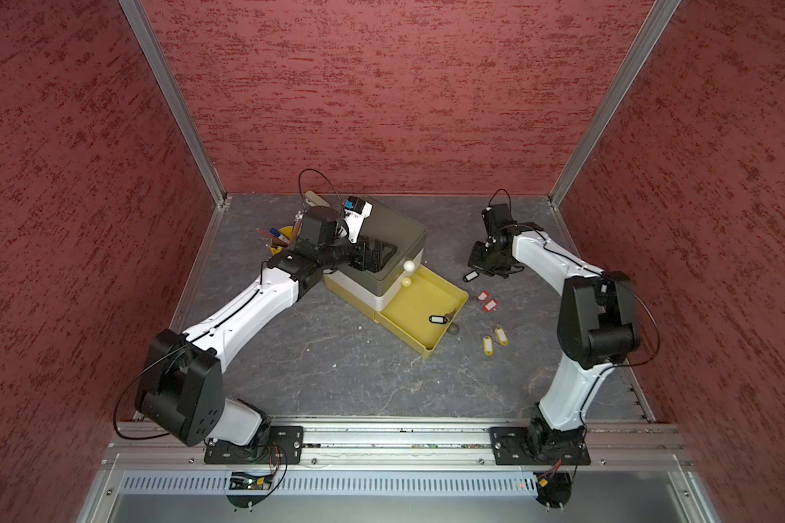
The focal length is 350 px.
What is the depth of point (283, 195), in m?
1.23
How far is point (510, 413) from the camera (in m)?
0.80
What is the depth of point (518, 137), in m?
1.08
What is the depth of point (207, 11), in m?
0.81
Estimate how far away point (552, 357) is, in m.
0.88
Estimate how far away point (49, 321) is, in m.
0.61
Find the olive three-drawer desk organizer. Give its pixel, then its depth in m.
(370, 292), 0.828 m
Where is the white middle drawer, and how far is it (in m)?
(352, 284), 0.847 m
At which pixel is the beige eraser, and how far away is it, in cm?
(311, 198), 118.4 cm
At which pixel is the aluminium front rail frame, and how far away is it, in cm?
(340, 457), 74.4 cm
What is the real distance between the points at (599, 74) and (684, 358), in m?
0.71
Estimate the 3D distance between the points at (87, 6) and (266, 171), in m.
0.59
